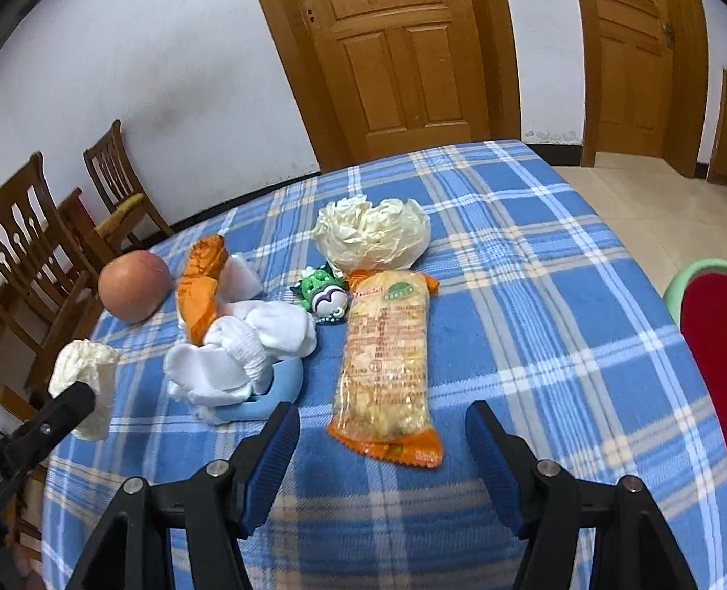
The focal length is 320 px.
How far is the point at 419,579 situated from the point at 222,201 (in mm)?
1840

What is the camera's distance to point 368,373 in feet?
0.431

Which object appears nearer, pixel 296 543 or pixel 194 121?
pixel 296 543

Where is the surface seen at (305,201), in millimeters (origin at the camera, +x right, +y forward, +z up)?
(-58, 302, 94)

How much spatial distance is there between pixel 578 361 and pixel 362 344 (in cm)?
10.7

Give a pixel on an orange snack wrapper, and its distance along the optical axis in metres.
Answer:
(385,365), 0.131 metres

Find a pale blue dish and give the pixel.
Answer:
(278, 396)

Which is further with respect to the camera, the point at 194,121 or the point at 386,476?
the point at 194,121

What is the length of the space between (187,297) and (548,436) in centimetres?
19.3

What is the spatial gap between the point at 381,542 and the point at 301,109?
1517 millimetres

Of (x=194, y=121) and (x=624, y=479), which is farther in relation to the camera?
(x=194, y=121)

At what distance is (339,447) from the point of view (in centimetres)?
13.2

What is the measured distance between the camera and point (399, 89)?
1324 mm

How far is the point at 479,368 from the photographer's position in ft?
0.455

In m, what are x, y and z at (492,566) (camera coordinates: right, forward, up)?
(0.048, 0.078, -0.102)

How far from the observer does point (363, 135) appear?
153.1 centimetres

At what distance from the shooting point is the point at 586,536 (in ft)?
0.234

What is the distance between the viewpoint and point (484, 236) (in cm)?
19.7

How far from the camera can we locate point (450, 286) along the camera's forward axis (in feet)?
0.582

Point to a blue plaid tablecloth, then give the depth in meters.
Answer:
(534, 278), 0.164 meters
